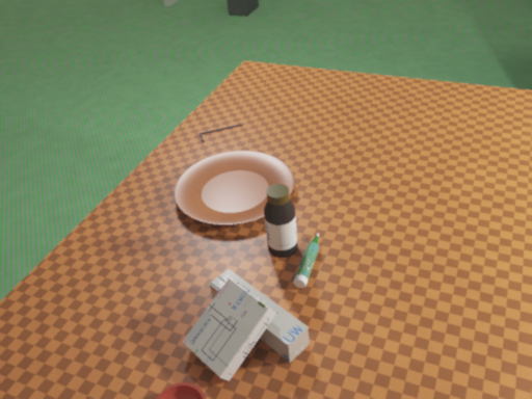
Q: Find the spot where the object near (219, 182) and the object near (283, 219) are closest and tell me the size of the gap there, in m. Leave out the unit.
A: 0.035
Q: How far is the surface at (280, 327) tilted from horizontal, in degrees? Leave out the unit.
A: 0
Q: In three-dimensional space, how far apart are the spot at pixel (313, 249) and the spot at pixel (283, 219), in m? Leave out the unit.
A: 0.067
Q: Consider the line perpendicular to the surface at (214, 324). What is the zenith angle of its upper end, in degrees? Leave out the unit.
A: 28
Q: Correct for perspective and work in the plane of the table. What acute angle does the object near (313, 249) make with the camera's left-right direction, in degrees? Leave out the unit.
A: 71
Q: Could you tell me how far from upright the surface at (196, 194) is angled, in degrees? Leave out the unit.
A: 69
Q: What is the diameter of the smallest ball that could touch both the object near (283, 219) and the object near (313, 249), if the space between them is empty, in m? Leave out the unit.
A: 0.015
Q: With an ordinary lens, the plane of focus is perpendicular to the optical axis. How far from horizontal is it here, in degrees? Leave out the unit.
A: 51
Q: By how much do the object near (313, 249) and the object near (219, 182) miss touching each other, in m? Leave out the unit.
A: 0.077
